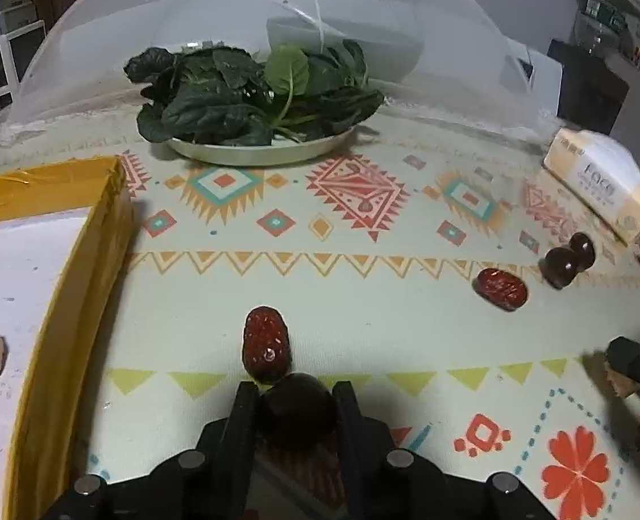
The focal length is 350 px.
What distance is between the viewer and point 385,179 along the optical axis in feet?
0.829

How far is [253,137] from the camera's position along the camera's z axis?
0.230 meters

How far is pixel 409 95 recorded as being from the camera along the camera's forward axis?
34.4 cm

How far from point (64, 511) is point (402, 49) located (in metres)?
0.400

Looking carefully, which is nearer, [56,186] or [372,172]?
[56,186]

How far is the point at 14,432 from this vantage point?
6.3 cm

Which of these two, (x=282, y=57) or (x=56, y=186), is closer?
(x=56, y=186)

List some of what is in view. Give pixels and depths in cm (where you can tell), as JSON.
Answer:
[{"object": "red date", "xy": [265, 342], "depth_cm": 12.7}, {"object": "tabletop", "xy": [356, 269], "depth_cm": 18.5}, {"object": "white mesh cover", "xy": [275, 18]}, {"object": "yellow box", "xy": [71, 279], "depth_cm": 11.0}, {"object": "dark plum", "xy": [297, 412], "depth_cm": 10.5}]

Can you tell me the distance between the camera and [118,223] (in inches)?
6.23

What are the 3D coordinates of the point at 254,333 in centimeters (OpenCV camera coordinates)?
(-2.5, 2.8, 13.0)

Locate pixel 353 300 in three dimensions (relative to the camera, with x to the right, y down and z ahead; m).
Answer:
(0.017, 0.020, 0.170)

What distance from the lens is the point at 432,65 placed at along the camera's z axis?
33.2cm

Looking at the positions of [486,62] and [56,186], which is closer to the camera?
[56,186]

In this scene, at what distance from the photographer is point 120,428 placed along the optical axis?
0.110 metres

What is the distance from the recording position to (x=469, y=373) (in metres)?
0.148

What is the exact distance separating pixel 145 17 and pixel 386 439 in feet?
1.599

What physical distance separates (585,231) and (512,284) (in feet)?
0.598

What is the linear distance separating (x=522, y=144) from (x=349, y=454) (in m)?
0.412
